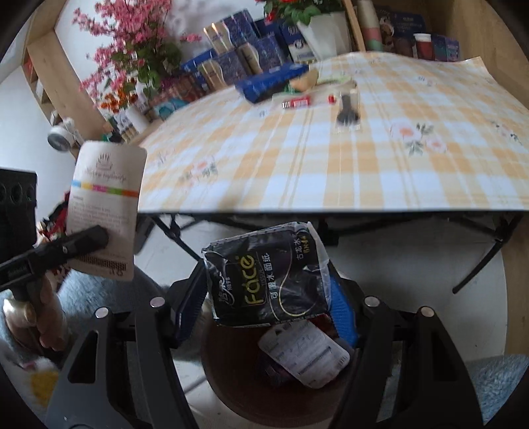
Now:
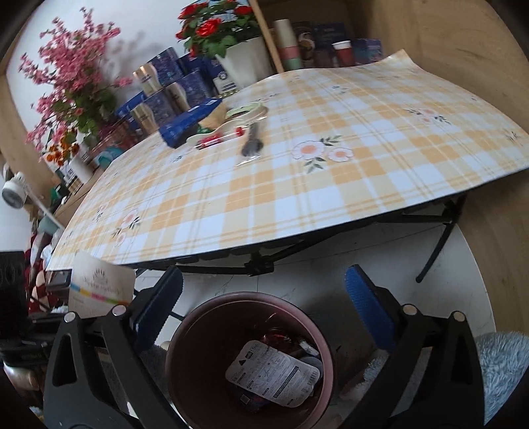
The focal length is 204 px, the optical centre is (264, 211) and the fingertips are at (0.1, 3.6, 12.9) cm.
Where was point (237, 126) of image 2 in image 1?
[329, 94]
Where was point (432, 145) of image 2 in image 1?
[509, 160]
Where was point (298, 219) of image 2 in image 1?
[404, 196]
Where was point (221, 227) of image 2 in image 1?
[324, 187]
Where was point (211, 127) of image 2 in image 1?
[300, 88]
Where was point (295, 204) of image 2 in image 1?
[400, 181]
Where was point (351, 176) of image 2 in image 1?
[447, 167]
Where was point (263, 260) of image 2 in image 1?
[330, 232]
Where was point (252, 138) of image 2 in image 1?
[347, 108]
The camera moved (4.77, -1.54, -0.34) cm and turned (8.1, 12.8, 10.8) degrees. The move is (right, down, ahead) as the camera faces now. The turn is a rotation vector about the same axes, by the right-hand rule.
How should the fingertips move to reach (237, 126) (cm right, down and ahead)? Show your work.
In image 1: (329, 94)
Lens distortion: too large to triangulate
Estimated depth ≈ 31.7 cm
Right of the camera ≈ -4.6 cm
Down from the camera ≈ -14.1 cm
Offset = (right, down, depth) - fingertips = (-4.6, -14.1, 31.7) - (0.1, 3.6, 12.9) = (-4.7, -17.7, 18.8) cm
Between the fingers? no
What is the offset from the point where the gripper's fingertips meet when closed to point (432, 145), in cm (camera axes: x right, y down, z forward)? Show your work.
In image 1: (509, 160)
Lens distortion: too large to triangulate
Estimated depth ≈ 15.8 cm
Right of the camera ≈ 18.5 cm
Down from the camera ≈ -7.3 cm
Offset = (right, down, depth) - fingertips = (18.5, -7.3, 15.8) - (0.1, 3.6, 12.9) = (18.4, -10.9, 2.9) cm
Between the fingers? no
